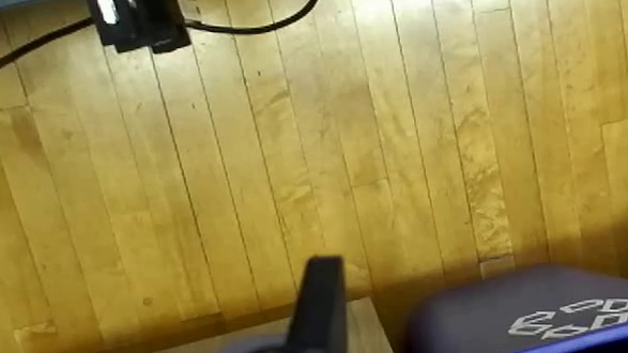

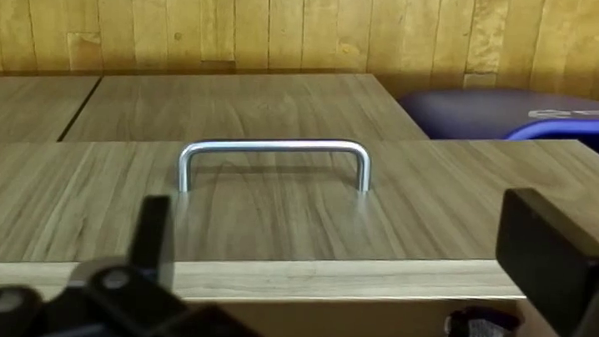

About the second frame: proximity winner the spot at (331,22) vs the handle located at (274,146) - the handle located at (274,146)
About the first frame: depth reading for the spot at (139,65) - 1.132 meters
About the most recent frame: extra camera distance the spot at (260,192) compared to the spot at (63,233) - 0.054 meters
